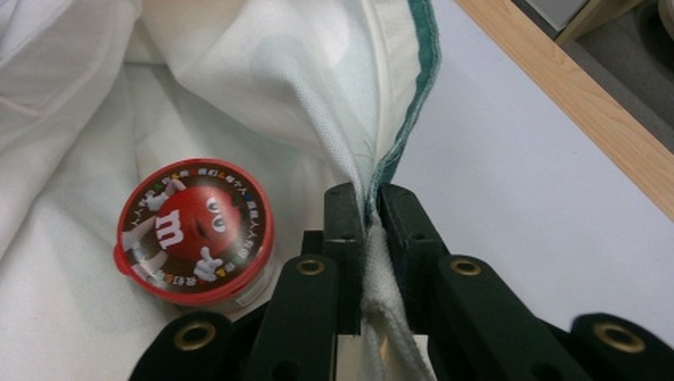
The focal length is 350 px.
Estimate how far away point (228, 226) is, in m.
0.146
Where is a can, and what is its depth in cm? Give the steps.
Pixel: (194, 226)
Opposite edges: (120, 219), (272, 244)
Span in the image = √((272 − 120)² + (244 − 219)²) = 154 px
True span ≈ 6.4 cm
Distance = focal length × true span ÷ span in the image = 350 × 6.4 ÷ 154 = 14.5 cm
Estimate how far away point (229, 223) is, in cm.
14.7
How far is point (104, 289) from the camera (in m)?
0.161
